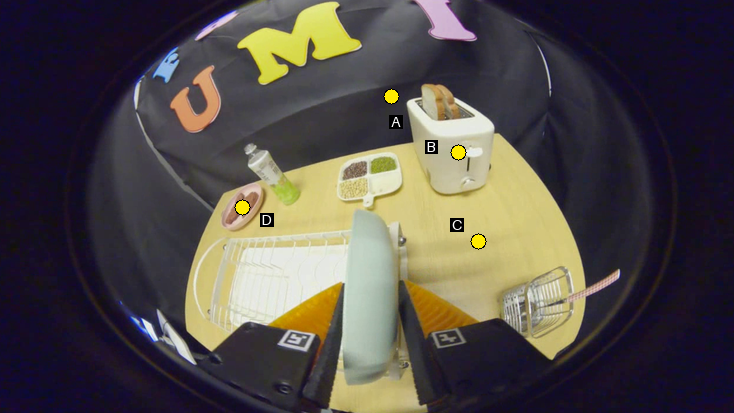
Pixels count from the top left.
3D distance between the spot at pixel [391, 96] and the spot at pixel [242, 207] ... 67.2 cm
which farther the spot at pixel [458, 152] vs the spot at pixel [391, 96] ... The spot at pixel [391, 96]
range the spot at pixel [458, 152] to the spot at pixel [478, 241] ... 19.2 cm
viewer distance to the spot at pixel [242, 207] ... 58.1 cm
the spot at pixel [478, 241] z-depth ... 30.4 cm
